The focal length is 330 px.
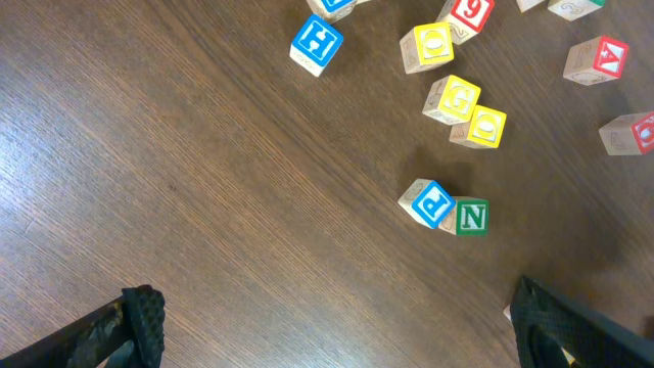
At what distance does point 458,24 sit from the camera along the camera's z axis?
0.271 meters

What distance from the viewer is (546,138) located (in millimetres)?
323

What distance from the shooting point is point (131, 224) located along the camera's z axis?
267 millimetres

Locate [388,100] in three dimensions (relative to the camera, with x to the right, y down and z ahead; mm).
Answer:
(54, -75, 295)

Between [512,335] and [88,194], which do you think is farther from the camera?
[88,194]

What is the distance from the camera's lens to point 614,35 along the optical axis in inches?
12.89

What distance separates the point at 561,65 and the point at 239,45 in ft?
0.999

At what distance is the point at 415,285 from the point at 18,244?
1.084ft

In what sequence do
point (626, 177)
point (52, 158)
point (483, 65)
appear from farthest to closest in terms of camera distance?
point (626, 177) > point (483, 65) > point (52, 158)

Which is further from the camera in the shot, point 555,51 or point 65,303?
point 555,51

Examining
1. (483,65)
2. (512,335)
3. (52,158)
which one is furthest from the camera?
(483,65)

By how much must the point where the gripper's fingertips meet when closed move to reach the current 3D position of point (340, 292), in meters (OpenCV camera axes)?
(0.013, 0.064, 0.204)

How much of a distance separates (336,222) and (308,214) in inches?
1.05

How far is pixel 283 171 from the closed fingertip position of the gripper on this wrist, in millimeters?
198

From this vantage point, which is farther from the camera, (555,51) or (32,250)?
(555,51)

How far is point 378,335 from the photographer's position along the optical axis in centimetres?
30.8

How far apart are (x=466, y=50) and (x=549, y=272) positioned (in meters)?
0.235

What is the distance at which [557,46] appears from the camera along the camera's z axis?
0.318m

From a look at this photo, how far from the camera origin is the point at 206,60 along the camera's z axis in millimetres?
269

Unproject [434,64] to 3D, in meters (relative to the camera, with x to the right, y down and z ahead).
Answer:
(0.089, -0.099, 0.274)

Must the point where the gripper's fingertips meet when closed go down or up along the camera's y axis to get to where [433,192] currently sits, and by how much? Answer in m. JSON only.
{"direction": "up", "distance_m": 0.027}

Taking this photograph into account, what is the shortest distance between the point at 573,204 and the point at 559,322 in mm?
327

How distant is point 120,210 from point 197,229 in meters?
0.062

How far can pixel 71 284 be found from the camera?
263 mm

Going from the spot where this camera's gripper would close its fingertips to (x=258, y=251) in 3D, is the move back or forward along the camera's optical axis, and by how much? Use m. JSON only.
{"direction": "forward", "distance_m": 0.190}

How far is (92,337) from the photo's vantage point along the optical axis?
6.9 centimetres

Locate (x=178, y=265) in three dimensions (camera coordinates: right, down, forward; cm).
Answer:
(-12.5, 6.7, 27.5)
